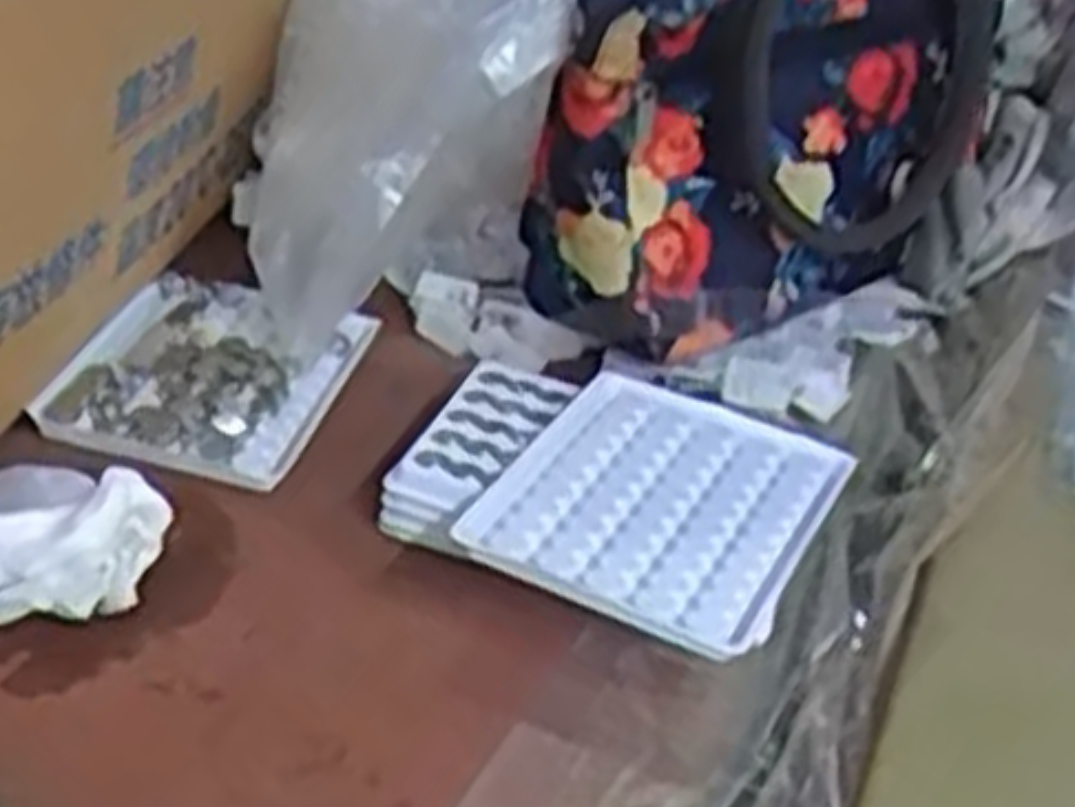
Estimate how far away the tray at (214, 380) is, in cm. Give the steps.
Endpoints: (26, 411), (379, 320)
True size ≈ 13.1 cm
Size in pixels = √((379 - 26)² + (411 - 320)²) = 365 px
Focal length ≈ 1720 px
Distance = focal length · true size / size in pixels = 1720 · 13.1 / 365 = 61.7 cm
